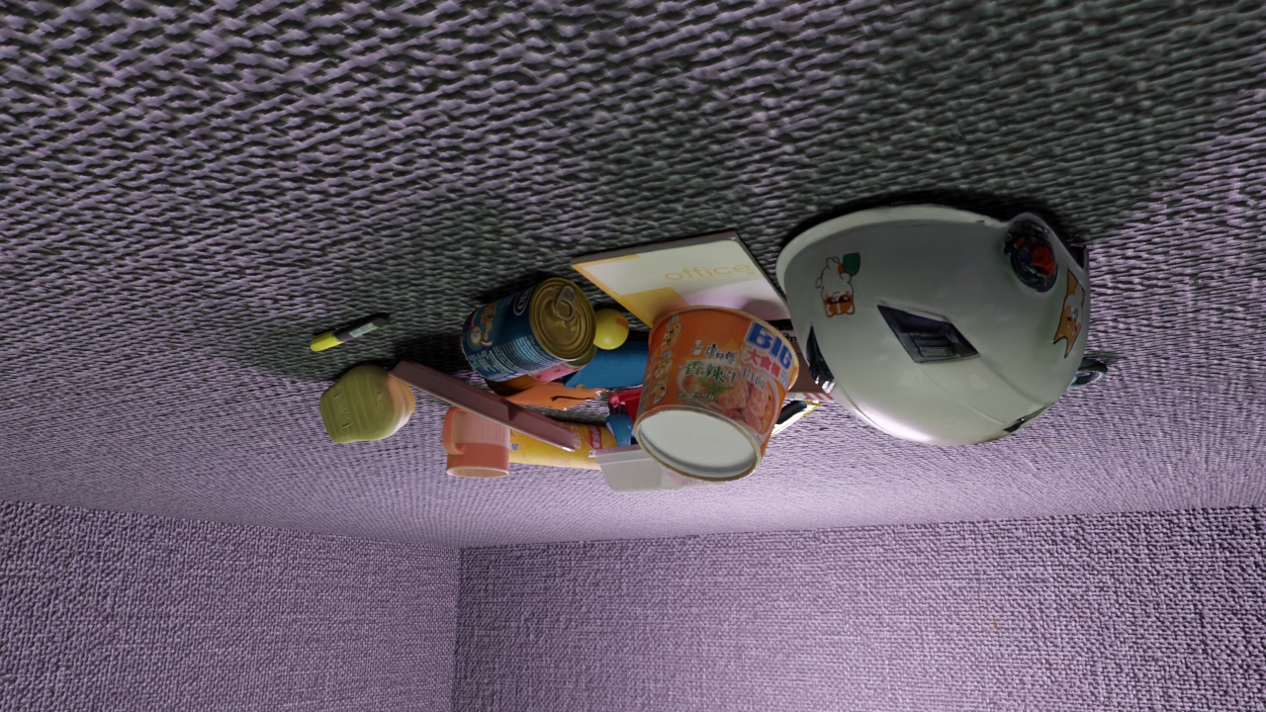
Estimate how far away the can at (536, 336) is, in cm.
83.6
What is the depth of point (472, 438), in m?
1.16
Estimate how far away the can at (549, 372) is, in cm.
94.5
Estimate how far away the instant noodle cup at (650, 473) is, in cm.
109.2
